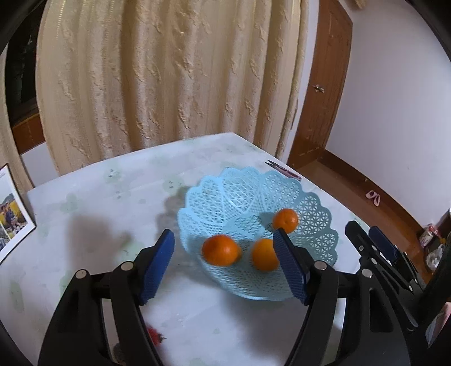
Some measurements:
<question>What's the minimum gripper opening that fits around the orange seen at (221, 250) (m)? Just the number.</question>
<answer>0.036</answer>
<question>How far is the orange seen at (221, 250) from me, looking through this camera (m)? Just the number.</question>
<answer>0.167</answer>
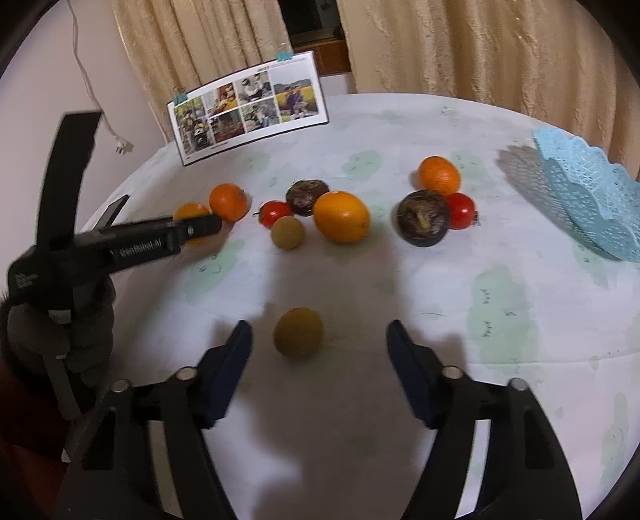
<question>What's the minimum gripper opening that fits around the orange fruit seen at (341, 215) (m)? Just the number.</question>
<answer>0.039</answer>
<question>How far is the small round brown fruit seen at (303, 194) from me, looking through this camera (m)? Just the number.</question>
<answer>0.202</answer>
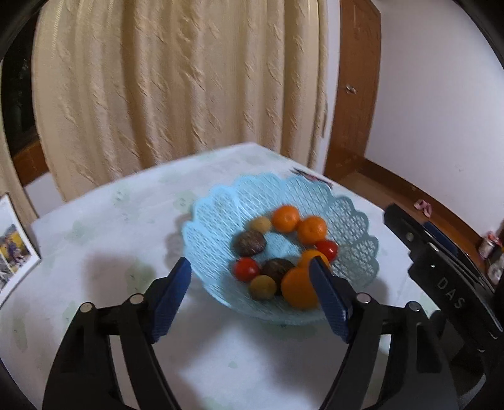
<question>How far is the small round tan fruit seen at (261, 288) from me, looking through this camera (m)? Just the number.</question>
<answer>0.169</answer>
